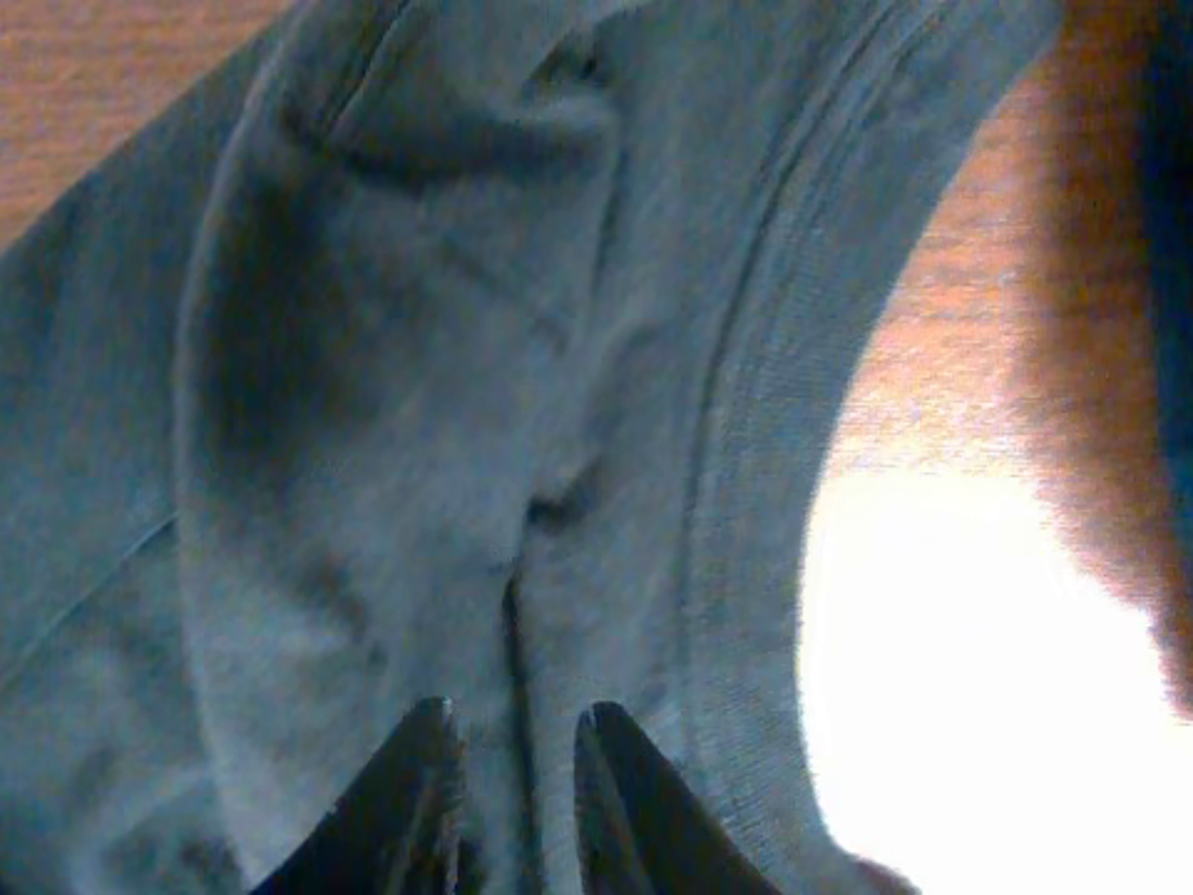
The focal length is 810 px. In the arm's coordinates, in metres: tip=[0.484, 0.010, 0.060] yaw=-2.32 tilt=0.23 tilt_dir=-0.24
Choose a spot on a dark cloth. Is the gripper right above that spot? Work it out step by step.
Dark cloth: pixel (341, 446)
Spot straight below the gripper: (551, 556)
Error right in the image ≈ -0.041 m
Error up in the image ≈ 0.021 m
Image right, in the arm's axes = (cos(yaw), sin(yaw)) = (cos(-2.32), sin(-2.32)) = (-0.681, -0.732)
Image up, in the arm's axes = (-sin(yaw), cos(yaw)) = (0.732, -0.681)
Move = error right × image right + error up × image up = -0.041 × (-0.681, -0.732) + 0.021 × (0.732, -0.681) = (0.043, 0.016) m
Target = tip + move = (0.484, 0.010) + (0.043, 0.016) = (0.527, 0.026) m
Length of the move = √(0.043² + 0.016²) = 0.046 m
Lined up (within 0.02 m)? 0.046 ≥ 0.02, so no
